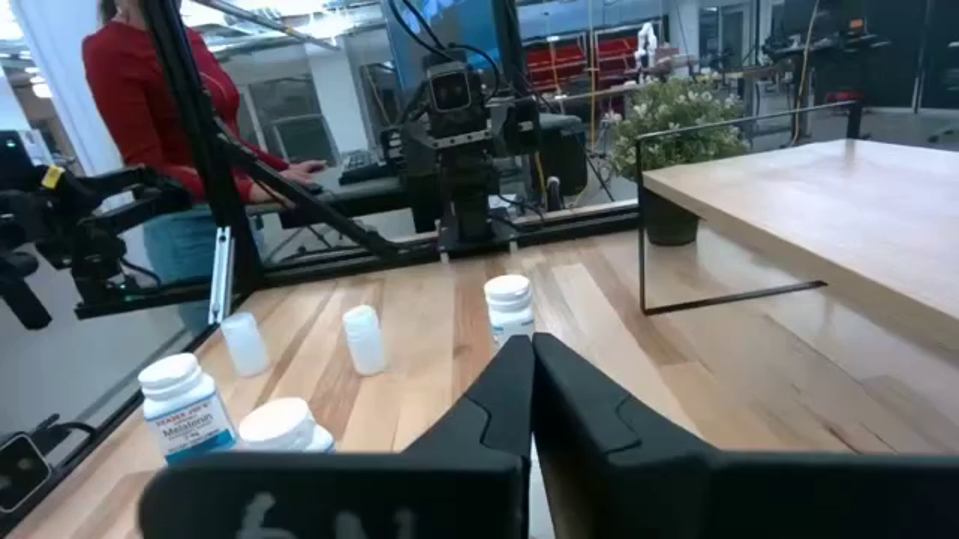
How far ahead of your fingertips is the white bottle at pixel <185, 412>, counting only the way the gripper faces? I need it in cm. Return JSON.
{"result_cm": 20.6}
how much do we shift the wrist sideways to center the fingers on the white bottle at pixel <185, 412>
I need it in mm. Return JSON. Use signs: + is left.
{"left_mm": 239}
